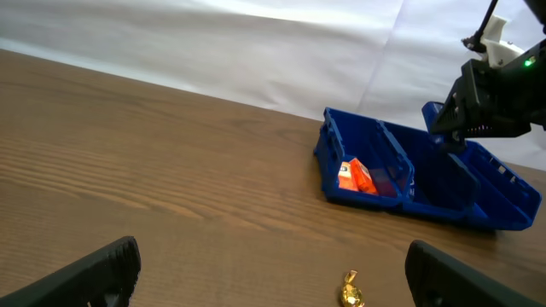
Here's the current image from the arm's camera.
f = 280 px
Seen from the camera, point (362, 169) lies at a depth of 42.6 cm.
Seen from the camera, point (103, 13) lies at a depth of 53.1 cm.
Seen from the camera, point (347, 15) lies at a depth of 50.7 cm.
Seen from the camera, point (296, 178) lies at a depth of 42.6 cm.
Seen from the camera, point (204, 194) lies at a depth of 35.2 cm.
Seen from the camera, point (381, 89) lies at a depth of 57.5 cm.
